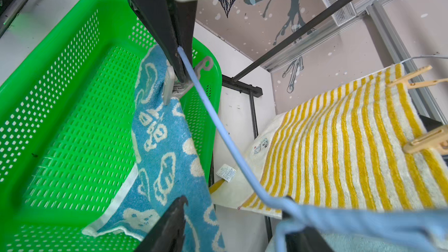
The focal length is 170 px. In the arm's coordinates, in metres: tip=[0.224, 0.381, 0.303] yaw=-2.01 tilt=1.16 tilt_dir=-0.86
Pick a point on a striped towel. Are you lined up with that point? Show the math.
Striped towel: at (327, 156)
Where the gripper would land, going straight down: (114, 210)
Gap right in the image ≈ 0.212 m
Gap up in the image ≈ 0.069 m
Image right, in the arm's axes = (cos(yaw), sin(yaw)) = (cos(-2.01), sin(-2.01)) = (-0.425, -0.905)
Image up, in the arm's axes = (-sin(yaw), cos(yaw)) = (0.905, -0.425)
Move = gap right * image right + gap up * image up = 0.212 * (-0.425, -0.905) + 0.069 * (0.905, -0.425) = (-0.028, -0.221) m
Goal = tip + move = (0.224, 0.381) + (-0.028, -0.221) = (0.196, 0.160) m
Length of the move = sqrt((-0.028)^2 + (-0.221)^2) = 0.223 m
Lined up (within 0.02 m)? 0.223 >= 0.02, so no
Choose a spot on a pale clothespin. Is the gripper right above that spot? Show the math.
Pale clothespin: at (437, 139)
Where the gripper would land, going straight down: (114, 210)
Gap right in the image ≈ 0.194 m
Gap up in the image ≈ 0.059 m
Image right, in the arm's axes = (cos(yaw), sin(yaw)) = (cos(-2.01), sin(-2.01)) = (-0.425, -0.905)
Image up, in the arm's axes = (-sin(yaw), cos(yaw)) = (0.905, -0.425)
Move = gap right * image right + gap up * image up = 0.194 * (-0.425, -0.905) + 0.059 * (0.905, -0.425) = (-0.029, -0.201) m
Goal = tip + move = (0.224, 0.381) + (-0.029, -0.201) = (0.195, 0.180) m
Length of the move = sqrt((-0.029)^2 + (-0.201)^2) = 0.203 m
Lined up (within 0.02 m)? 0.203 >= 0.02, so no
